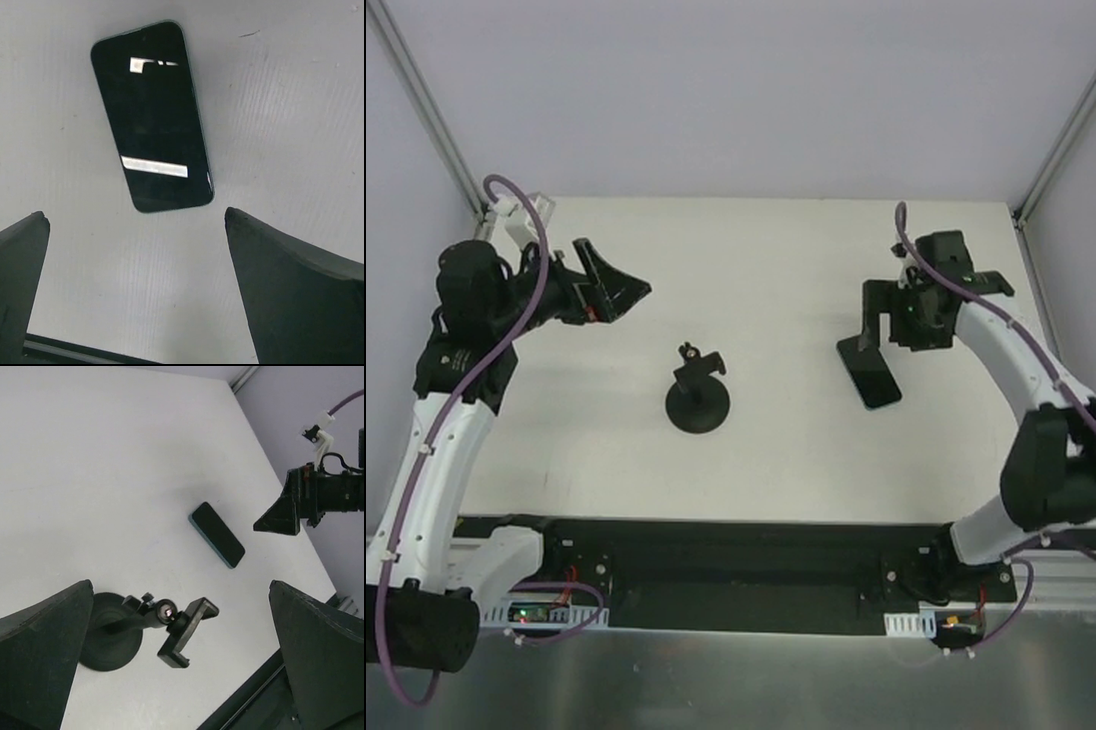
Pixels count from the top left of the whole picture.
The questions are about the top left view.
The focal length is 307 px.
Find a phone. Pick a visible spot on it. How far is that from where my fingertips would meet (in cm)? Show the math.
Where the fingertips would meet: at (136, 215), depth: about 14.9 cm
Phone: at (152, 117), depth: about 23.3 cm
Forward = object depth - fingertip depth = 23.3 - 14.9 = 8.4 cm
Right of the fingertips: about 1.2 cm
Down from the fingertips: about -6.5 cm
Total distance = sqrt(forward^2 + right^2 + down^2) = sqrt(8.4^2 + 1.2^2 + (-6.5)^2) = 10.7 cm
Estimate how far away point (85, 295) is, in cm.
32.3
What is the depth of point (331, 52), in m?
0.202
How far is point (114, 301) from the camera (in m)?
0.319
